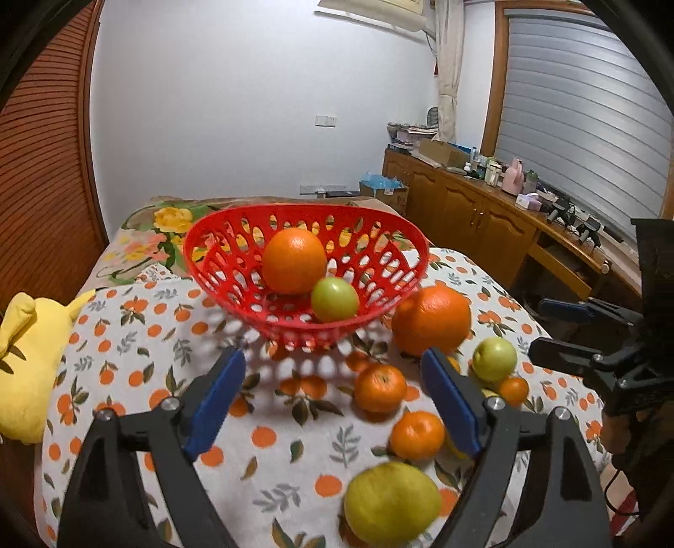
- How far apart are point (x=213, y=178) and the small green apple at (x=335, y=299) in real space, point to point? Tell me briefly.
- Just about 200 cm.
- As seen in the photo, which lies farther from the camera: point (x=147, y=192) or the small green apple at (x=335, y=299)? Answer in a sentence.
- Point (x=147, y=192) is more distant.
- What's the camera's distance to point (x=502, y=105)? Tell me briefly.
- Approximately 129 cm.
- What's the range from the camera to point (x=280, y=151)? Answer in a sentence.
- It's 185 cm away.
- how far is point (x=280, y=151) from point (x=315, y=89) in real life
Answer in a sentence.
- My estimate is 59 cm.
